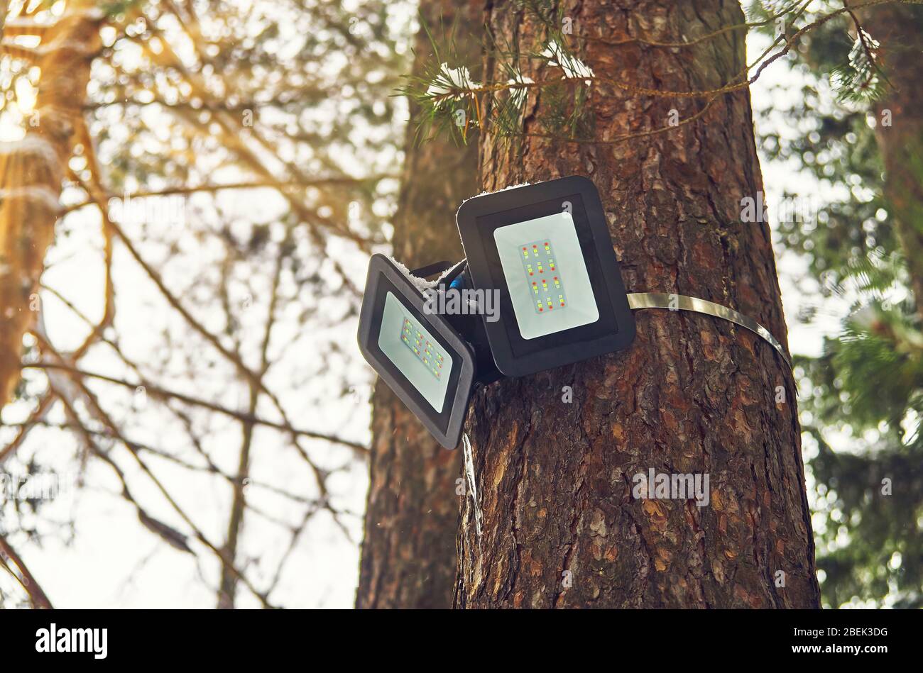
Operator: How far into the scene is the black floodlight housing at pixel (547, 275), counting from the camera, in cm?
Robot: about 109.7 cm
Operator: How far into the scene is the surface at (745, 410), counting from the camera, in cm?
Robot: about 112.4 cm
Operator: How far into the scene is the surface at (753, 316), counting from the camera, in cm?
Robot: about 118.9 cm
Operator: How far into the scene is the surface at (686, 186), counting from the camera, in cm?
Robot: about 121.3 cm
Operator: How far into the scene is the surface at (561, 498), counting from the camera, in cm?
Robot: about 108.8 cm
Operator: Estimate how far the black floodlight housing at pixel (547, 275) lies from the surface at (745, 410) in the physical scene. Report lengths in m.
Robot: about 0.244 m
